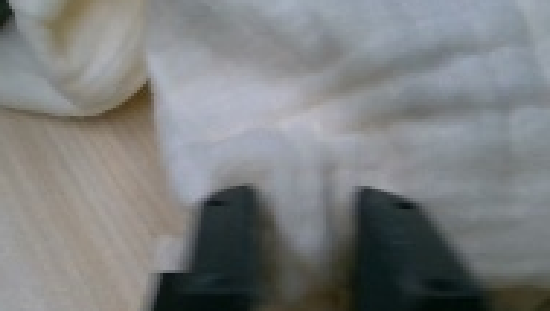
The point at column 39, row 265 and the point at column 376, row 170: which is further from the camera?
the point at column 39, row 265
Which of the point at column 263, row 222 or the point at column 112, row 42 is the shorter distance from the camera?
the point at column 263, row 222
Assess if the point at column 39, row 260 is at a larger distance from the camera than the cloth at pixel column 499, row 120.
yes
please estimate depth for the point at column 455, row 114
Use inches.
4 inches
Work out how far the point at column 65, row 164 is from the camera's viewpoint. Use inches.
6 inches
